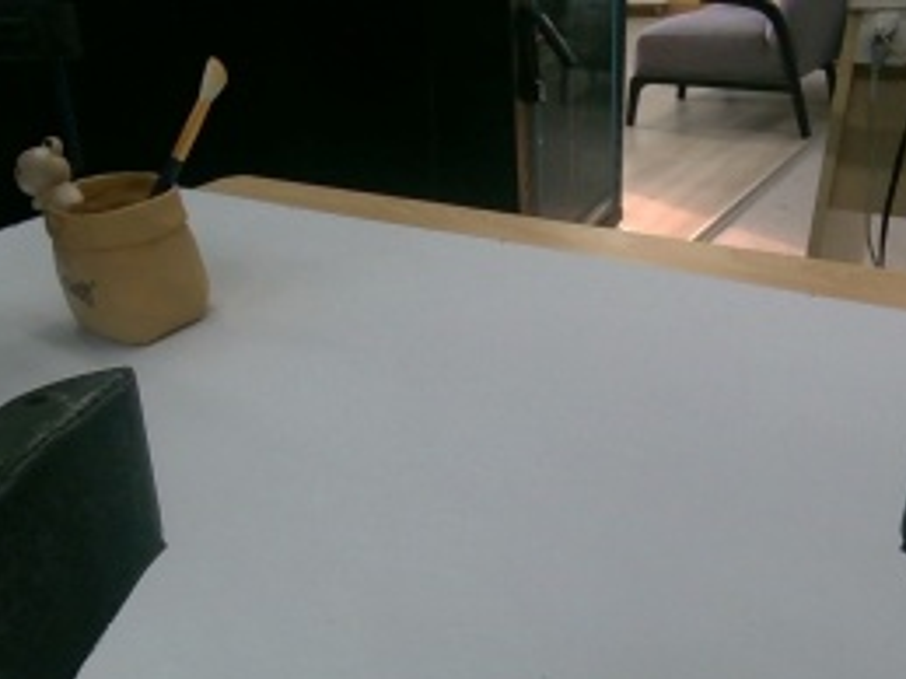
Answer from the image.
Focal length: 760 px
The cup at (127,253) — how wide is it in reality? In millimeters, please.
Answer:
75 millimeters
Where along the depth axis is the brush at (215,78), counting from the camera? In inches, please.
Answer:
15.6 inches
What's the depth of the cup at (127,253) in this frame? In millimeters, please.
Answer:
396 millimeters
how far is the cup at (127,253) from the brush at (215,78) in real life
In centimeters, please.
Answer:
10.2 centimeters
